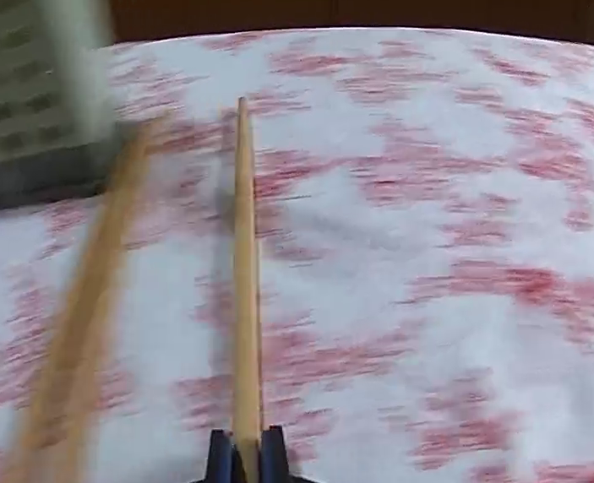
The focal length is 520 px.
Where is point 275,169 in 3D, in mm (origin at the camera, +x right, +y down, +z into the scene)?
(-9, -30, 216)

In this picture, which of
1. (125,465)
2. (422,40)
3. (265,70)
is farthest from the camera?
(422,40)

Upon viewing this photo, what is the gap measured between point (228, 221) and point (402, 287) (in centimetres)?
6.8

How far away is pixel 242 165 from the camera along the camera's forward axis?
0.678 ft

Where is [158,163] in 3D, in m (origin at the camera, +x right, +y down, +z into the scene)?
(-0.060, -0.035, 0.221)

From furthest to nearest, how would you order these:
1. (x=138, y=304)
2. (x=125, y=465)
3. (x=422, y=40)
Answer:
(x=422, y=40) > (x=138, y=304) > (x=125, y=465)

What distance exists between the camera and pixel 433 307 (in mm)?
161

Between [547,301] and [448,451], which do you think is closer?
[448,451]

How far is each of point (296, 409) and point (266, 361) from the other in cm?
1.8

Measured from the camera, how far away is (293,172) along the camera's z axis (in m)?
0.213

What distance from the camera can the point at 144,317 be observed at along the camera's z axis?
0.159m

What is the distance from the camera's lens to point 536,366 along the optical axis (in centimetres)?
14.4

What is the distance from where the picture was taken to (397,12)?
4.406 ft

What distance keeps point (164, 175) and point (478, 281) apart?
13.2 centimetres

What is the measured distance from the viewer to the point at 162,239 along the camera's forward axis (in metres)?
0.185

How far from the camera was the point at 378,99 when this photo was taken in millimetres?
262

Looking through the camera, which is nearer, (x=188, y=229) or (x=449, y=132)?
(x=188, y=229)

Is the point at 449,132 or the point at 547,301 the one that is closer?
the point at 547,301

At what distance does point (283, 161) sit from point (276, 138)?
0.060 feet

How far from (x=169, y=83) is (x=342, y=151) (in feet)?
0.381

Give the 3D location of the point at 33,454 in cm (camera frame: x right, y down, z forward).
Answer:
(-7.3, 5.8, 12.1)

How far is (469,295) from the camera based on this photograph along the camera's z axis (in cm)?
16.5

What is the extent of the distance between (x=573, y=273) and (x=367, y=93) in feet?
0.470
